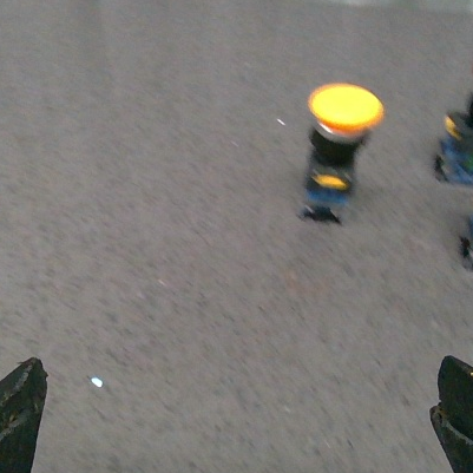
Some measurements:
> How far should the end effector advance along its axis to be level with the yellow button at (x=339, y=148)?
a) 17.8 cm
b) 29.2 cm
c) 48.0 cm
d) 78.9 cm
a
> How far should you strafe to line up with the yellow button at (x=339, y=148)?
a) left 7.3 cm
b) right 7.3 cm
b
